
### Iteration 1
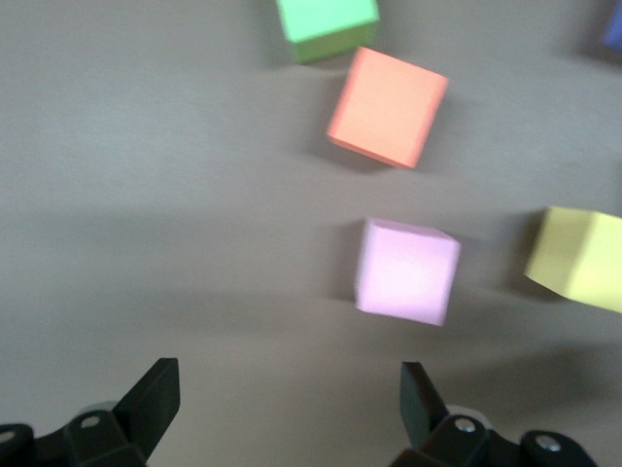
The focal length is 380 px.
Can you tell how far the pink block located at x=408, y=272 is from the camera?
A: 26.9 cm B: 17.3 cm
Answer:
A
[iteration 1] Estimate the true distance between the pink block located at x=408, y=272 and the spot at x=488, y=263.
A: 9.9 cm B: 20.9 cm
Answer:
A

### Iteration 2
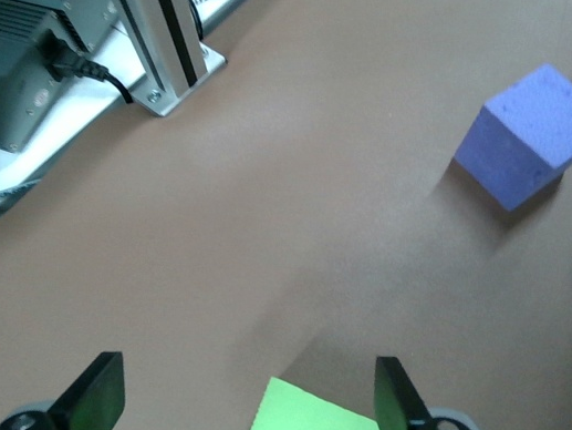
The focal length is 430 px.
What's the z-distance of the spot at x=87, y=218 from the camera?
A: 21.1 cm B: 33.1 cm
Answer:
B
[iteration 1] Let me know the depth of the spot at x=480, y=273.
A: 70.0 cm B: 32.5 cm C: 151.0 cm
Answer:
B
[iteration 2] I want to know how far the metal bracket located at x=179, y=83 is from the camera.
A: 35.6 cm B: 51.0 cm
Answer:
A
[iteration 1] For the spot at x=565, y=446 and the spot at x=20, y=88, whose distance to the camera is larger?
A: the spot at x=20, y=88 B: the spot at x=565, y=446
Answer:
A
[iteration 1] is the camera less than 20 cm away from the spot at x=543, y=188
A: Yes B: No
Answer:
B
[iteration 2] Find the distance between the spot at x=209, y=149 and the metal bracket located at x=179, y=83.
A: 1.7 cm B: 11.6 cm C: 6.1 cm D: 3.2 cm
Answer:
C
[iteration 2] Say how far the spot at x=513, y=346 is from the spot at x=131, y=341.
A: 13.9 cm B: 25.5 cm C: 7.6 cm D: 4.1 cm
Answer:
B
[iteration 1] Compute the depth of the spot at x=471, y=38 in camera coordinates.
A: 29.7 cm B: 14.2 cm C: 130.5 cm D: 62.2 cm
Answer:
A
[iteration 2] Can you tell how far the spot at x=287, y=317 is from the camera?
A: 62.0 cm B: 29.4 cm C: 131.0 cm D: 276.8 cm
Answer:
B
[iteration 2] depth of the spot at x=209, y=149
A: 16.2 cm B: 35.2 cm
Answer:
B
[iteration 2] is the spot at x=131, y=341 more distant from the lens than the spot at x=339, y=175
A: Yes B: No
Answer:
B
